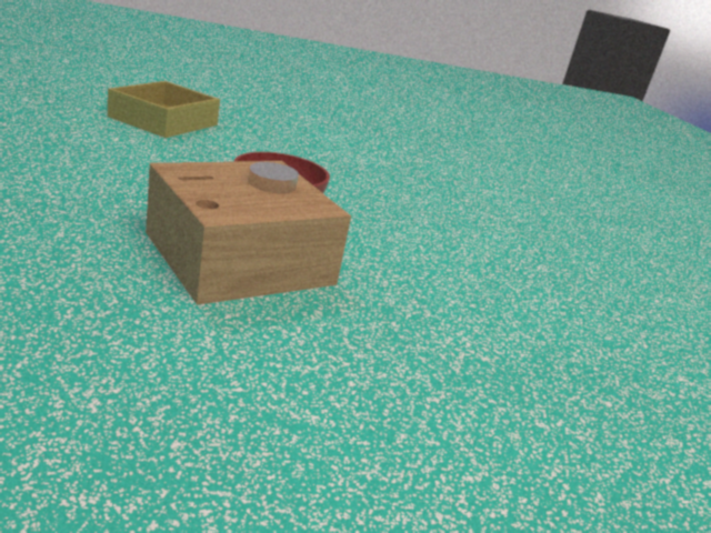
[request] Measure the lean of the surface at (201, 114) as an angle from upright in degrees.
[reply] 0
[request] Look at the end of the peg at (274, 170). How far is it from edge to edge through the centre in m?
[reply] 0.03
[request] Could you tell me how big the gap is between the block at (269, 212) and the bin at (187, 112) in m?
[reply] 0.18
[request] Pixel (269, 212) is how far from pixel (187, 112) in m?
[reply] 0.27
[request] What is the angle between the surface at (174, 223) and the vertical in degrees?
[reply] 0
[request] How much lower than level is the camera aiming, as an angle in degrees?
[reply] 26
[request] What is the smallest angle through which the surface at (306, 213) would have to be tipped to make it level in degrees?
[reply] 2
